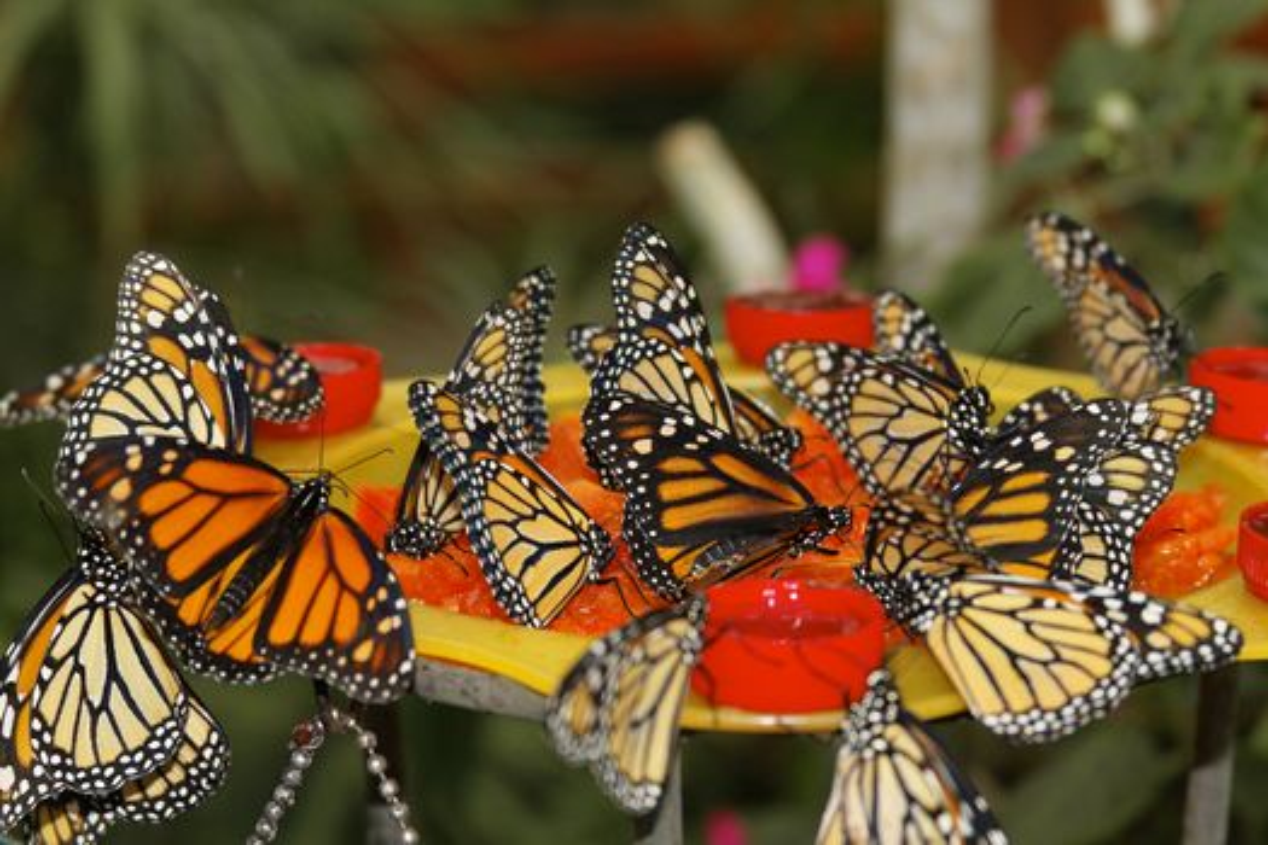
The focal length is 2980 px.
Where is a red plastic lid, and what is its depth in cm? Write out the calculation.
Location: (788, 645)
Opposite edges: (704, 655), (882, 638)
Apparent size = √((882 - 704)² + (655 - 638)²) = 179 px
Physical size ≈ 3.5 cm
Distance from the camera = focal length × physical size / apparent size = 2980 × 3.5 / 179 = 58.3 cm
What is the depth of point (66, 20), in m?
1.135
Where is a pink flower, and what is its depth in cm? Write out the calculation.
Location: (1025, 124)
Opposite edges: (1005, 162), (1039, 85)
Apparent size = √((1039 - 1005)² + (162 - 85)²) = 84 px
Physical size ≈ 3.1 cm
Distance from the camera = focal length × physical size / apparent size = 2980 × 3.1 / 84 = 110.0 cm
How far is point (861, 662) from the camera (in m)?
0.587
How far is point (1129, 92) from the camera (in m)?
0.993
